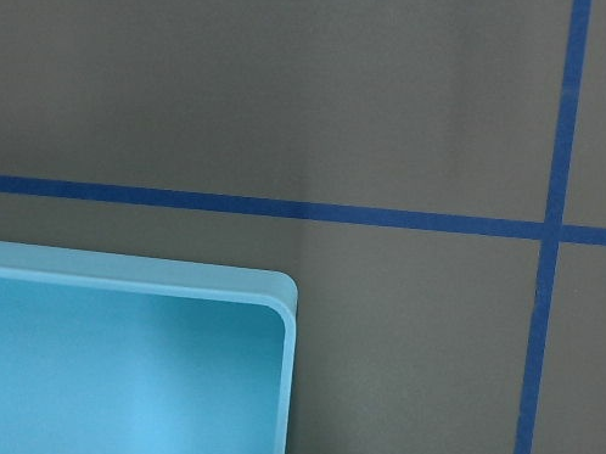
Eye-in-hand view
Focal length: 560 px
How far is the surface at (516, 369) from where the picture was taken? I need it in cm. The surface at (516, 369) sits about 33.3 centimetres away.
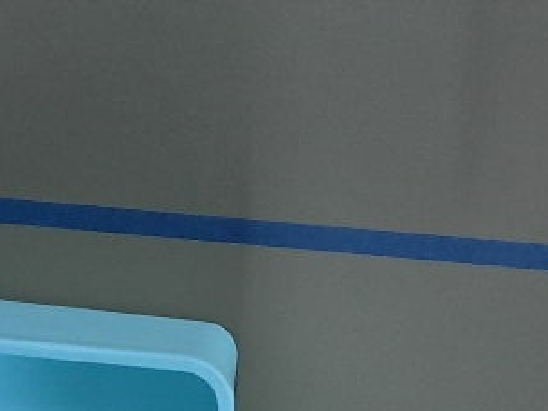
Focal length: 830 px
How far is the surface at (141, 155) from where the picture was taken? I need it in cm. The surface at (141, 155) sits about 33.4 centimetres away.
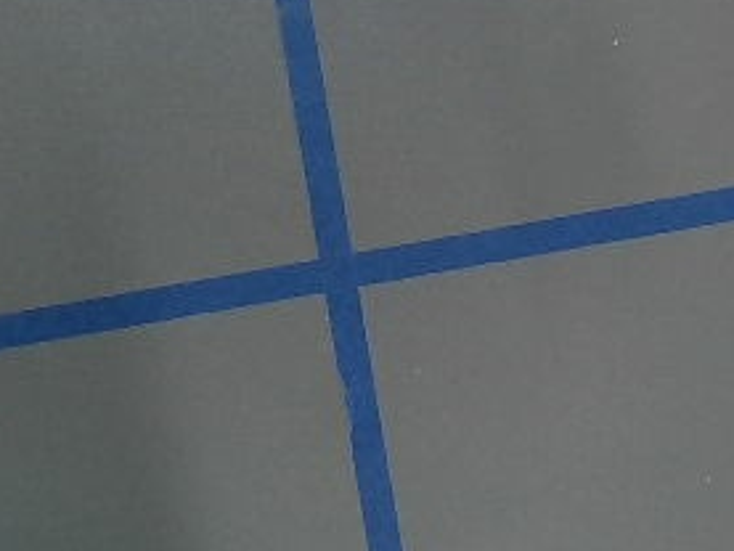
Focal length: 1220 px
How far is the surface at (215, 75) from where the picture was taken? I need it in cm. The surface at (215, 75) sits about 37.6 centimetres away.
